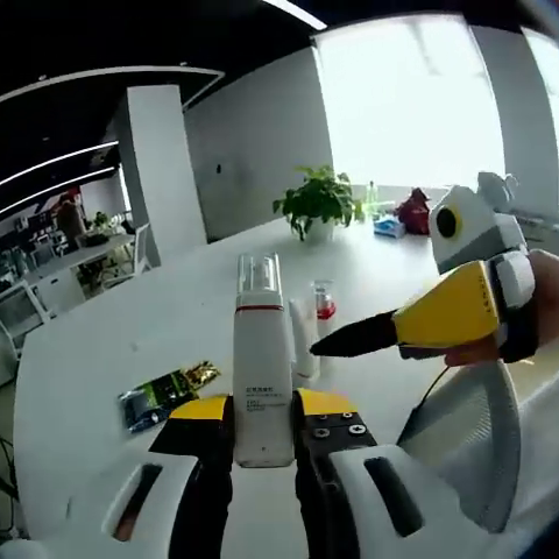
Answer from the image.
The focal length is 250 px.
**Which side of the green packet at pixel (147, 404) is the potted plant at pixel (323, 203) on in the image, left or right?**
right

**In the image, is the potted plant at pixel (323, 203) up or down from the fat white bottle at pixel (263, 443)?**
up

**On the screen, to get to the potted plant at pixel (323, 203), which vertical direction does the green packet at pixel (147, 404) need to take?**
up

